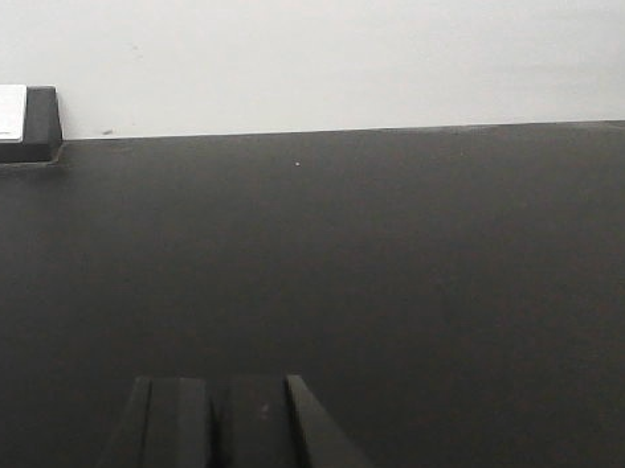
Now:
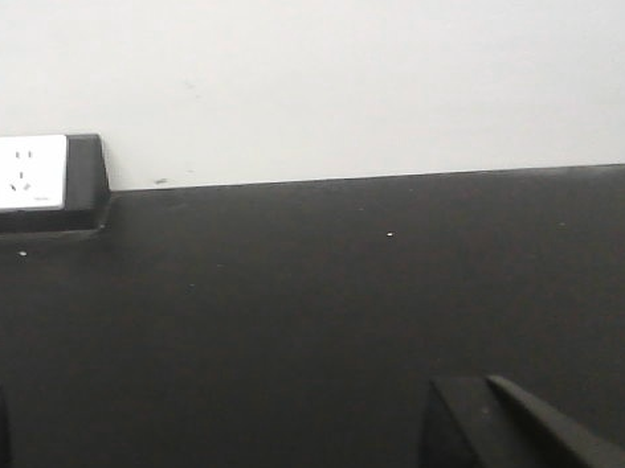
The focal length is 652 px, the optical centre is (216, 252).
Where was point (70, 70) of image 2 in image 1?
[31, 30]
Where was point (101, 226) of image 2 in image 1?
[55, 160]
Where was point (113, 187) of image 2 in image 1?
[65, 136]
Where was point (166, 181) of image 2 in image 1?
[112, 132]
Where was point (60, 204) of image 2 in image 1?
[19, 137]
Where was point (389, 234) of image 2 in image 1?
[297, 164]
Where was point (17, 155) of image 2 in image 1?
out of view
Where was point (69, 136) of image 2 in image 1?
[28, 87]
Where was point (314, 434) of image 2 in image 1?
[226, 267]
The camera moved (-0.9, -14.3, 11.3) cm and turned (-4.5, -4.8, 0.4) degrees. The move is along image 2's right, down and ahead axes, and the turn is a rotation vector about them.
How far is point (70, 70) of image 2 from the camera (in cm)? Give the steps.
Same point in image 1: (31, 30)
Lens distortion: small
With the camera's turn undone = (31, 30) rotated by (4.5, 4.8, -0.4) degrees = (82, -22)
Parallax in y = -22 - 70 = -92 px
Pixels from centre = -22 - 252 = -274 px
Depth = (focal length · move down - pixels from centre · move ahead) / parallax = (652 · (-14.3) - (-274) · 11.3) / (-92) = (-9323.6 - (-3096.2)) / (-92) = -6227.4 / (-92) = 67.7 cm
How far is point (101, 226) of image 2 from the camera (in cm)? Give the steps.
Same point in image 1: (55, 160)
Lens distortion: small
With the camera's turn undone = (55, 160) rotated by (4.5, 4.8, -0.4) degrees = (109, 110)
Parallax in y = 110 - 226 = -116 px
Pixels from centre = 110 - 252 = -142 px
Depth = (focal length · move down - pixels from centre · move ahead) / parallax = (652 · (-14.3) - (-142) · 11.3) / (-116) = (-9323.6 - (-1604.6)) / (-116) = -7719 / (-116) = 66.5 cm
